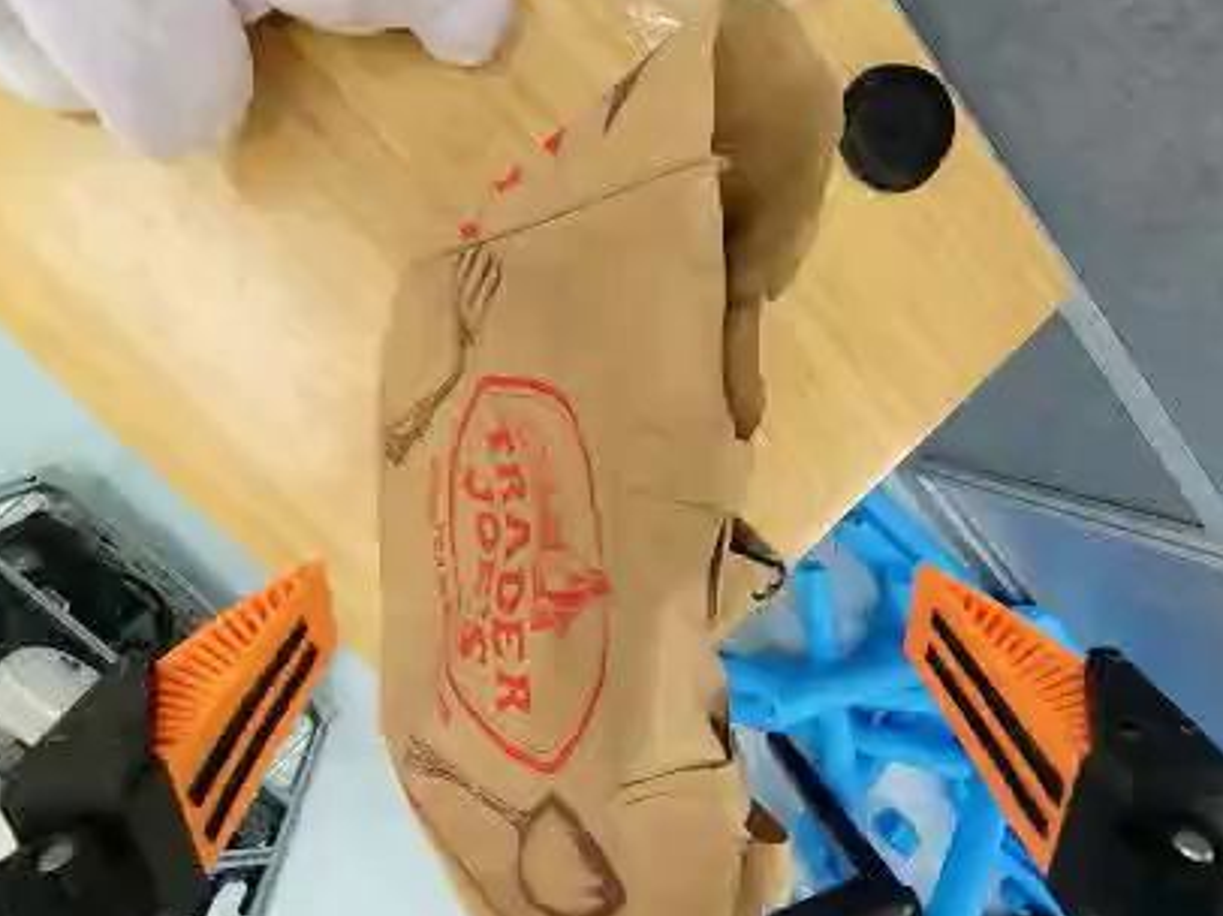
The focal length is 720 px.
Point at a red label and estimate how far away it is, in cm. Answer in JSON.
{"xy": [519, 555], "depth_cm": 35.1}
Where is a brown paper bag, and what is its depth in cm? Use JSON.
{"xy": [573, 381], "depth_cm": 27.3}
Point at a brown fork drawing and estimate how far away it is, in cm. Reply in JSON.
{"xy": [477, 269], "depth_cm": 29.5}
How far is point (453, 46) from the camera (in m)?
0.442
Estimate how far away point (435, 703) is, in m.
0.391
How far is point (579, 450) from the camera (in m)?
0.280
